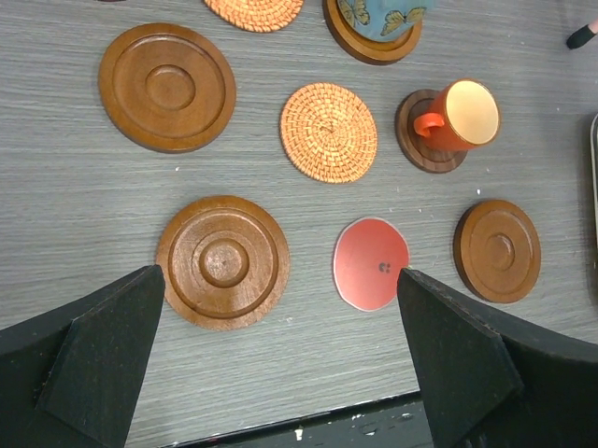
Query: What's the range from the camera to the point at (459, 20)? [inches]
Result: ~18.2 inches
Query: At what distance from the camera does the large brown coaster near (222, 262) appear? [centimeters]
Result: ~32.8 centimeters
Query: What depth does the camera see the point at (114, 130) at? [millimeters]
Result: ~318 millimeters
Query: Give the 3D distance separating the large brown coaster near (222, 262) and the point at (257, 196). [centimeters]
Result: ~6.6 centimeters
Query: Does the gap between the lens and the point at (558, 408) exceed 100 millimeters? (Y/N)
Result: N
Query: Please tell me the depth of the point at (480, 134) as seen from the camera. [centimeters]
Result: ~36.9 centimeters
